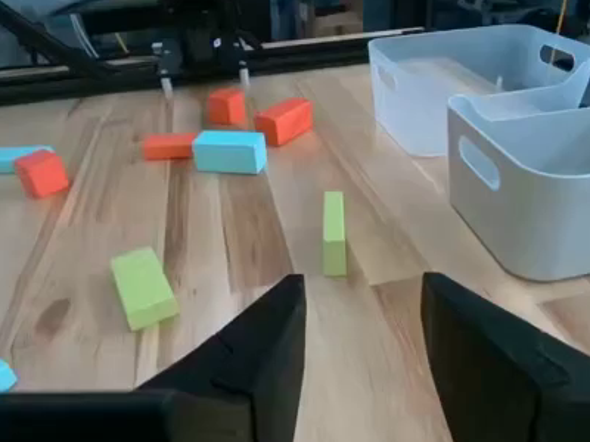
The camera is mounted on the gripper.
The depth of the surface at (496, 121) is 373mm.
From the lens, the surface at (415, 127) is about 439mm away.
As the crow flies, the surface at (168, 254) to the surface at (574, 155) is 349mm.
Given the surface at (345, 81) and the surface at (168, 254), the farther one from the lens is the surface at (345, 81).
